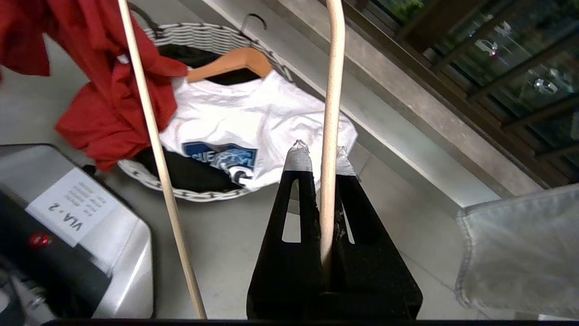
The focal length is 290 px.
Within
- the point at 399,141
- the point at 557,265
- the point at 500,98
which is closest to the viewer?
the point at 557,265

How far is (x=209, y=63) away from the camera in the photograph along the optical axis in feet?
1.96

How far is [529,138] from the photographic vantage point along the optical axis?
2.559ft

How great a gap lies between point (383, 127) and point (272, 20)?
45.7 centimetres

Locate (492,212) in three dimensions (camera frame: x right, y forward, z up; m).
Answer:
(0.350, 0.502, -0.079)

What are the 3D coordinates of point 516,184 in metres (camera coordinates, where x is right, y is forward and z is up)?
(0.624, 0.797, -0.051)

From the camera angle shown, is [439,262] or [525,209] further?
[439,262]

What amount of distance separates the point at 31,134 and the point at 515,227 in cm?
110.0

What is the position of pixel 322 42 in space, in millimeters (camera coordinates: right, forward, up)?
(82, 765, 325)

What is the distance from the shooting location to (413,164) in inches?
37.48

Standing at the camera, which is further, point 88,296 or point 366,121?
point 366,121

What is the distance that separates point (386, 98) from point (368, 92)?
5.9 centimetres

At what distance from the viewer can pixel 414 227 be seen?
3.198 ft

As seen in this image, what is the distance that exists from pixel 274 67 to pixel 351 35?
11.75 inches

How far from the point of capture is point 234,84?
58.2cm

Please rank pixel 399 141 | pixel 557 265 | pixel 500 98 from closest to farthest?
pixel 557 265, pixel 500 98, pixel 399 141

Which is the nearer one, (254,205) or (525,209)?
(525,209)

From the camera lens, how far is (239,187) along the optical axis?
19.06 inches

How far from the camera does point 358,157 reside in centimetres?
99.9

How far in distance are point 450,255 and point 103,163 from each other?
1029 millimetres

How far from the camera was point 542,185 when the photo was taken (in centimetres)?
81.1

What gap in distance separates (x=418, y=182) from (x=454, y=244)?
0.25 metres

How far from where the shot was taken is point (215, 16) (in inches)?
37.57
